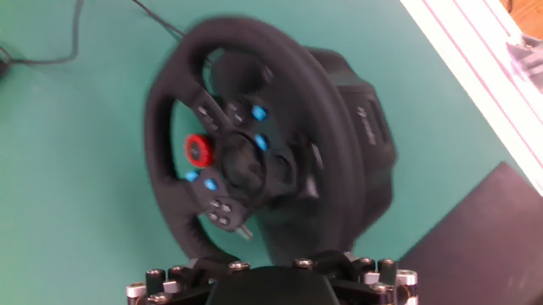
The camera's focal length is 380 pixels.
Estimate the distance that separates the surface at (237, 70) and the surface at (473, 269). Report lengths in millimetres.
I get 441 mm.
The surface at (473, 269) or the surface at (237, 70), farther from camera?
Probably the surface at (473, 269).
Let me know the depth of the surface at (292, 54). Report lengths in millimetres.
The surface at (292, 54) sits about 291 mm away.
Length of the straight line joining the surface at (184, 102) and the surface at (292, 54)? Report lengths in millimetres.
That's roughly 151 mm.
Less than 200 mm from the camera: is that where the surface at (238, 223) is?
no
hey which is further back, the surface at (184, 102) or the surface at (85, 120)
That would be the surface at (85, 120).
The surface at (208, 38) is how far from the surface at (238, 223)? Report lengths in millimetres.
Approximately 183 mm.
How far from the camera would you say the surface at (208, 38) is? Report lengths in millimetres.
The camera is 341 mm from the surface at (208, 38).
